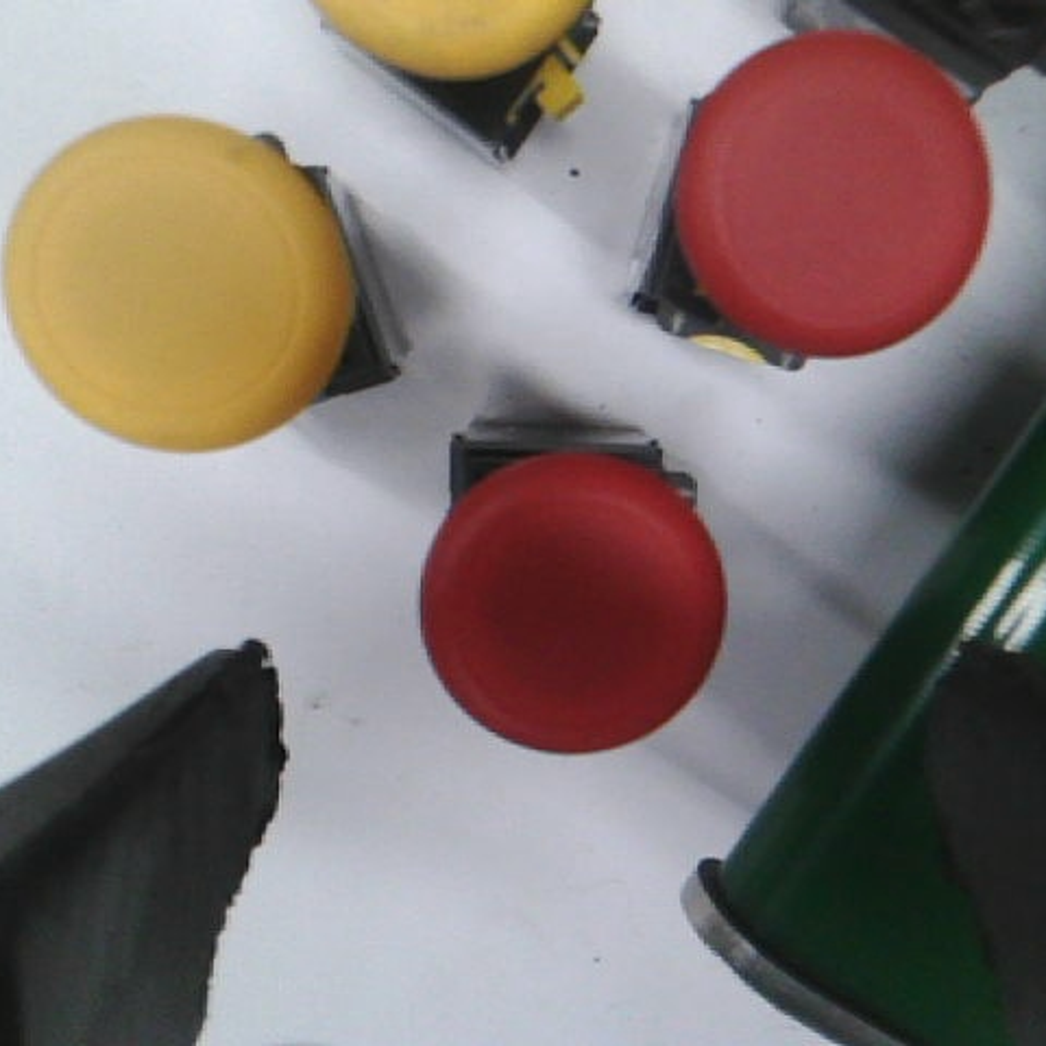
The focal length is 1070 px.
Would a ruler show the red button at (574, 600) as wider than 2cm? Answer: yes
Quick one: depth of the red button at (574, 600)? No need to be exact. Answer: about 13cm
